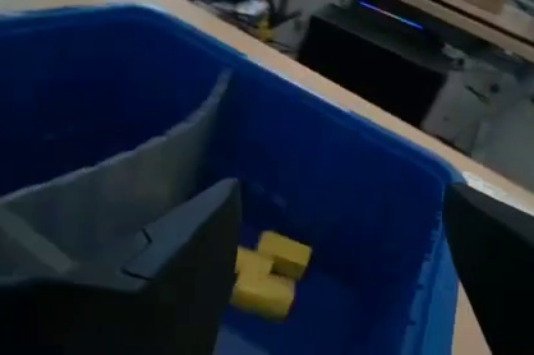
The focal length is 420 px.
Operator: depth of the small yellow block at 289,253
(Unit: millimetres) Roughly is fine.
Robot: 442
Operator: Along the approach direction, how far must the gripper still advance to reach the yellow brick at 263,295 in millimetres? Roughly is fine.
Robot: 224
Operator: How much should the claw move across and up or down to aim at the yellow brick at 263,295 in millimetres? Roughly is fine. Positive means left and down.
Robot: 49, 239
Operator: How much up-down offset separates the small yellow block at 289,253 from the TCP's approach line in the tool frame in millimetres? Roughly is fine. Use signs: + is down.
Robot: 226
